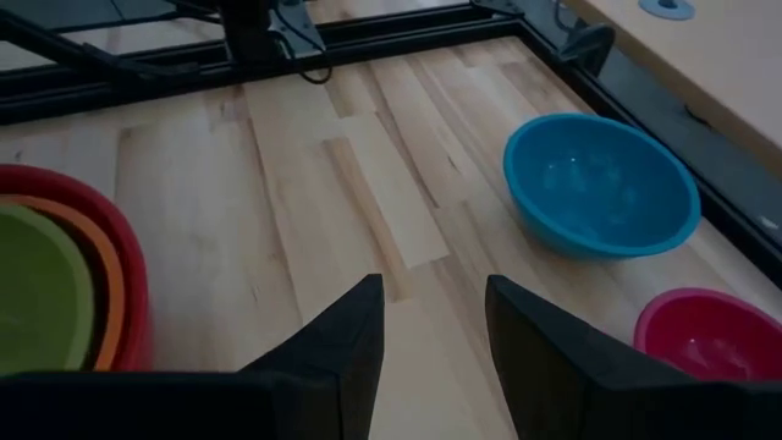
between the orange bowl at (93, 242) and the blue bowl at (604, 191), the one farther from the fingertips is the blue bowl.
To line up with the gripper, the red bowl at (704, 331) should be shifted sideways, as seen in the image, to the left.
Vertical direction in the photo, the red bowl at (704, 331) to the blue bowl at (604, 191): up.
